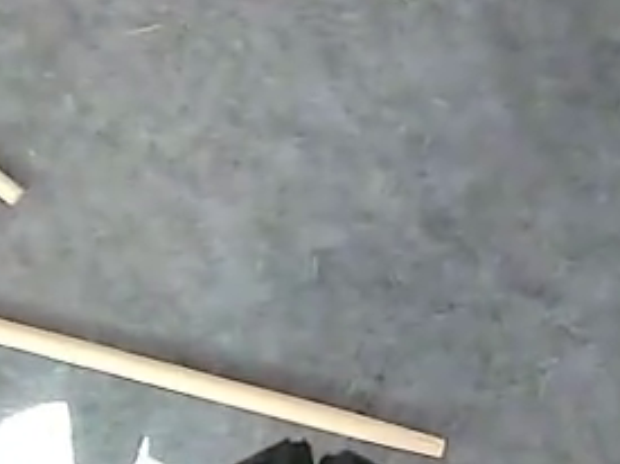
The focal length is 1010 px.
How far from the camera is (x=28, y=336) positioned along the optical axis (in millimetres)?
234

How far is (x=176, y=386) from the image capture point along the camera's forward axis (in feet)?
0.772

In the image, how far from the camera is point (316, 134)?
0.228 m

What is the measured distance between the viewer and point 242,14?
226 mm

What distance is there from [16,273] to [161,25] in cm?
6.4

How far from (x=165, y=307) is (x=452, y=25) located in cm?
9.0

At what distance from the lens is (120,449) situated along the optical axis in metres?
0.240

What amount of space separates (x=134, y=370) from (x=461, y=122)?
9.3cm

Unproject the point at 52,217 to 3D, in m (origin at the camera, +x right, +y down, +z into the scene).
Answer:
(-0.057, -0.003, 0.234)

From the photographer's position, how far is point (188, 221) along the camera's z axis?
23.2cm

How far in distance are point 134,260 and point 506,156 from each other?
0.087 metres

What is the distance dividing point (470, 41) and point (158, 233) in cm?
8.1

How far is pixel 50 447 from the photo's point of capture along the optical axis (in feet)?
0.789

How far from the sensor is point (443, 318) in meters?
0.231

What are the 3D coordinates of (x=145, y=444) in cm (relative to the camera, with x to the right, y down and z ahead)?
(-3.9, 5.0, 23.9)

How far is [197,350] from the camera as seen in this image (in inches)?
9.28

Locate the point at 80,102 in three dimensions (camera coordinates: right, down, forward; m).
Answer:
(-0.050, -0.028, 0.230)

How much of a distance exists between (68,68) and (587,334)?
5.11 inches
